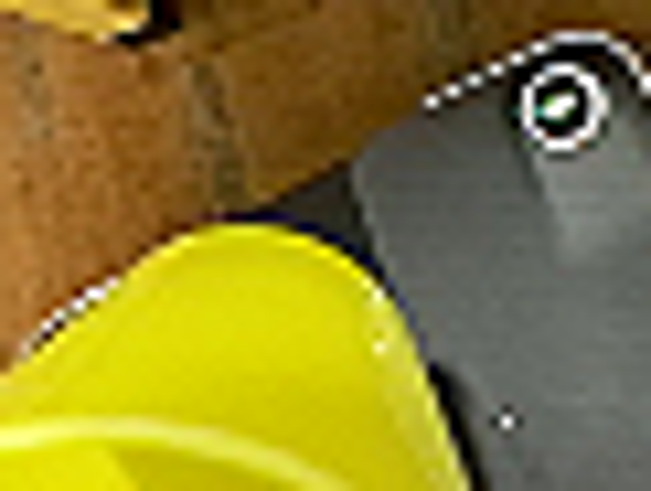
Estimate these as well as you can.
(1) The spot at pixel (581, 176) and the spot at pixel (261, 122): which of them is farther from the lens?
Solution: the spot at pixel (261, 122)
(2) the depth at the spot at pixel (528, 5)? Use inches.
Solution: 37.9 in
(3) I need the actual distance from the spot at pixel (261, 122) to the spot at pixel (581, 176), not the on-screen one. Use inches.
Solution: 21.8 in
